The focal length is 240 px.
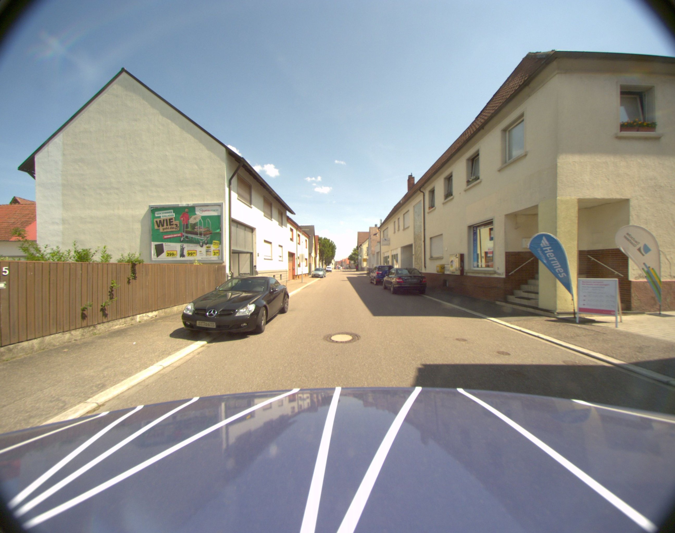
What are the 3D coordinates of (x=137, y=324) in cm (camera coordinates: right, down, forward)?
(-539, 149, 635)

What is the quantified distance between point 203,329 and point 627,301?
35.8 feet

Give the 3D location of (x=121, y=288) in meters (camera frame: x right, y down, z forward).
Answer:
(-5.38, 0.48, 5.86)

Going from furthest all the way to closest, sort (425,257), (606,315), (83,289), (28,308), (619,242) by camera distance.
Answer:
(425,257) > (619,242) > (606,315) > (83,289) > (28,308)

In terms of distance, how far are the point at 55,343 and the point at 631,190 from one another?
14.0 metres

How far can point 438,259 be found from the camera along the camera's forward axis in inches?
554

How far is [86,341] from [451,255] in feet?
45.5

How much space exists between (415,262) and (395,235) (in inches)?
285

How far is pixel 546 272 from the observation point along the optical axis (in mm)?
6673

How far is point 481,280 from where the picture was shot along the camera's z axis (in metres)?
9.84

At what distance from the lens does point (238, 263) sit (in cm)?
1533

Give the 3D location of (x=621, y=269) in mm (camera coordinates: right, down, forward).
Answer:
(7980, 3, 6701)

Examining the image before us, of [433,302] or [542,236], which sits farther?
[433,302]

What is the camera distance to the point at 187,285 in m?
8.43

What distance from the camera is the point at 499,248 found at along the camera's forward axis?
8.85 metres

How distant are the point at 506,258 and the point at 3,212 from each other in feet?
125

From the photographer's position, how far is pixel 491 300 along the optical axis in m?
9.29

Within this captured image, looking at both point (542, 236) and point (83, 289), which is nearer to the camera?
point (83, 289)

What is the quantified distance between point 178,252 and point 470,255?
543 inches

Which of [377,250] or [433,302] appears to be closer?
[433,302]

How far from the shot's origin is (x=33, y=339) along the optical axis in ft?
13.7

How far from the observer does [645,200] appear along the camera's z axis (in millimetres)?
6505

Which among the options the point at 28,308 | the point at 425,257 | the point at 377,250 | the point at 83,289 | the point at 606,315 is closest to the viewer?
the point at 28,308
